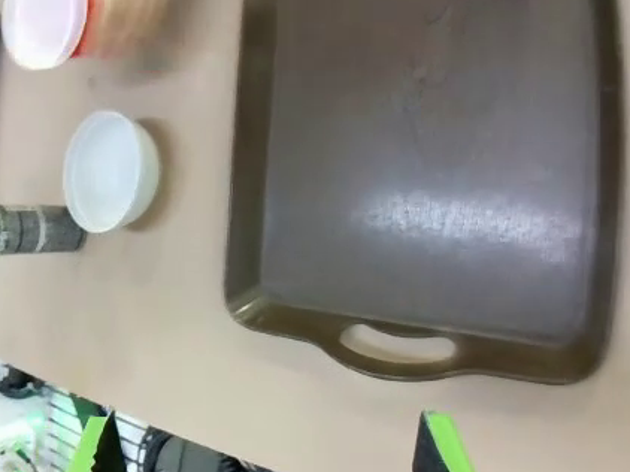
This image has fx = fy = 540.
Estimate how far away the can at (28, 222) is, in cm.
54.0
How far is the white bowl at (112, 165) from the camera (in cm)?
52.2
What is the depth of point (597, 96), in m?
0.281
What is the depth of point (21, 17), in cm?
45.2
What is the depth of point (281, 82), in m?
0.420
